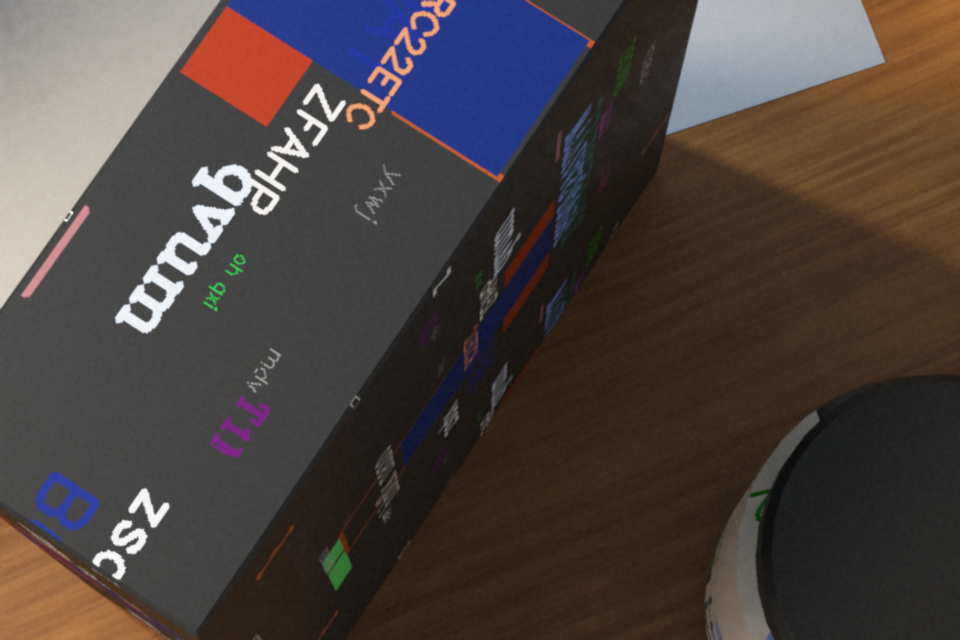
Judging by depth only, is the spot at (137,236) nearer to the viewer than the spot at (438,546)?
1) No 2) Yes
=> 2
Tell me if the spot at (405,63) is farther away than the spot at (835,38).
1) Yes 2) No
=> 2
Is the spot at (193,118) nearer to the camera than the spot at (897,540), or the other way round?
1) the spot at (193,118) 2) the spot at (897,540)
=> 1
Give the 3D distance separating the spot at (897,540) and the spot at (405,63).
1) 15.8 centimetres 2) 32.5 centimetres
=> 1
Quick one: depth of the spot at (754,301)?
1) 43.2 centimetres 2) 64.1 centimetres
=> 2
